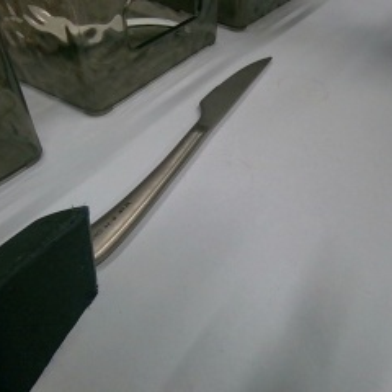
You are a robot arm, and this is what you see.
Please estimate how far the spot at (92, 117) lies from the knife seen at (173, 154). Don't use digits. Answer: Sixty-six millimetres.
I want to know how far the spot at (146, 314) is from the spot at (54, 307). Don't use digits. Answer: Eighty-one millimetres.
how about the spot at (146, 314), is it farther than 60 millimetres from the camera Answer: Yes.
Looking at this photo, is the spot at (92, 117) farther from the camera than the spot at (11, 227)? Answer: Yes.
